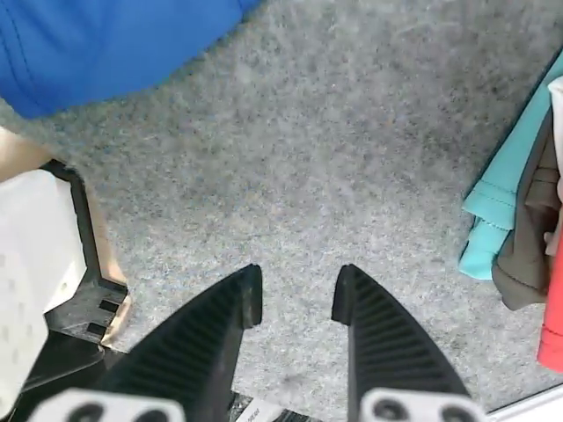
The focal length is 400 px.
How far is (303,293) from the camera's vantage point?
23.2 cm

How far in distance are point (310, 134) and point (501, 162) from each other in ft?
0.33

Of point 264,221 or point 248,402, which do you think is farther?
point 248,402

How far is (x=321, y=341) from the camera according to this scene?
0.25 metres

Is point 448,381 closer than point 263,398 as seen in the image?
Yes

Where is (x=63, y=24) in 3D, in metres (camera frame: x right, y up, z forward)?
(-0.089, 0.074, 0.156)

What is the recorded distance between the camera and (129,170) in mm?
184

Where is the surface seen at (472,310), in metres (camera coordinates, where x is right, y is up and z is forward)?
(0.122, -0.066, 0.264)

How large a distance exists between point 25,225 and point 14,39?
0.241ft

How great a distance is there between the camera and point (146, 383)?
82 mm

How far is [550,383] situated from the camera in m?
0.31

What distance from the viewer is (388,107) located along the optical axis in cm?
19.6

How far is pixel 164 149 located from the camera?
0.602ft

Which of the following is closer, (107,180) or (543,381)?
(107,180)

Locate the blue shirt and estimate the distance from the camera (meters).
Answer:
(115, 45), 0.162 meters

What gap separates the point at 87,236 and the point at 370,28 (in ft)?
0.54

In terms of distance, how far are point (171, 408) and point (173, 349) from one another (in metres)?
0.02

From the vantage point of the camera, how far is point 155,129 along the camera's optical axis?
17.9 cm
